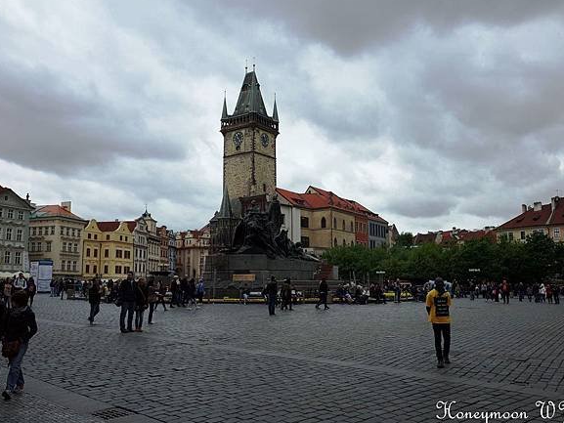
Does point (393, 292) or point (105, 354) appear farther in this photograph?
point (393, 292)

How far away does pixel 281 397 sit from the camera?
7.83 m

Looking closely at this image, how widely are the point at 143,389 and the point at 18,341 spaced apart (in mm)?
1971

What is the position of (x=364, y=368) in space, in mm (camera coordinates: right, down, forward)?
(1502, 2880, 10035)

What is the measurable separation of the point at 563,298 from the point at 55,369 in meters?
60.7

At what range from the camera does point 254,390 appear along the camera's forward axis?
8301mm

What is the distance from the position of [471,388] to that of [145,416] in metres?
4.84

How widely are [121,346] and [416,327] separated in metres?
9.77

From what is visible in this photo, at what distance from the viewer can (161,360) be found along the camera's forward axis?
1111 centimetres

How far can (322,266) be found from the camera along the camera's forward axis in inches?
1594

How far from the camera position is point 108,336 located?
15741 millimetres

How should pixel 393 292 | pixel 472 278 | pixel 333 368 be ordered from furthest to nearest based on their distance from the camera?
pixel 472 278 > pixel 393 292 > pixel 333 368

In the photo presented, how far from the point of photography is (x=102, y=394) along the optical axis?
8076mm

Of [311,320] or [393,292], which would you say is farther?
[393,292]

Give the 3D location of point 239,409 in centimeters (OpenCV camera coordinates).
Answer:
(-55, 258, 714)

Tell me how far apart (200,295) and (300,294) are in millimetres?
6102

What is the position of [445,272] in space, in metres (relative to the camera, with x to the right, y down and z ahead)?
(22.03, 8.19, 73.99)

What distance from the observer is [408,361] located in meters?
10.9

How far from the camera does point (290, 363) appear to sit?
1065 cm

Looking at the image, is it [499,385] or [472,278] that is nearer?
[499,385]

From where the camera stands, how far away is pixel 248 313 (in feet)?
81.6

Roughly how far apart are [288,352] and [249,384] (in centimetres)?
359

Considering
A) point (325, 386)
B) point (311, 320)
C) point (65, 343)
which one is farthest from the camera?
point (311, 320)
